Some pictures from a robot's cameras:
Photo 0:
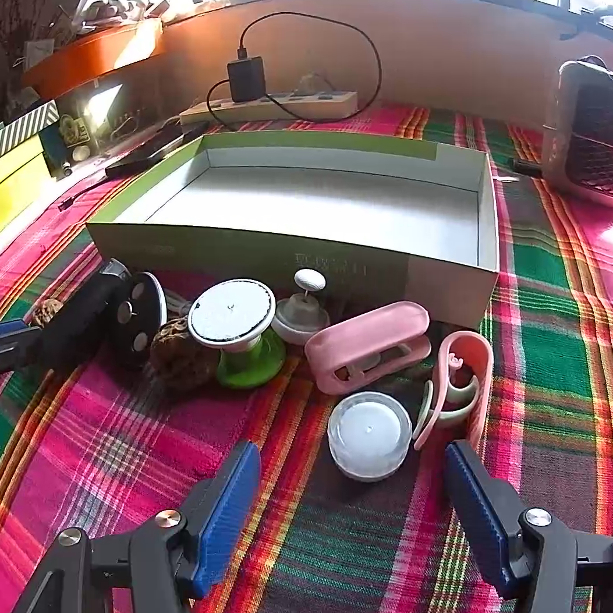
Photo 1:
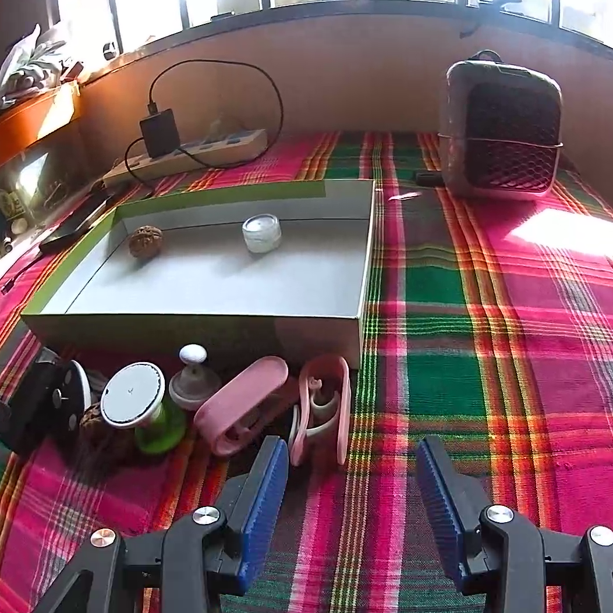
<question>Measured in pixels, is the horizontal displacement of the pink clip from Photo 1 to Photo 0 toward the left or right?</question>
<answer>right</answer>
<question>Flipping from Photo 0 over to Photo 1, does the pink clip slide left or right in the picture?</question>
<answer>left</answer>
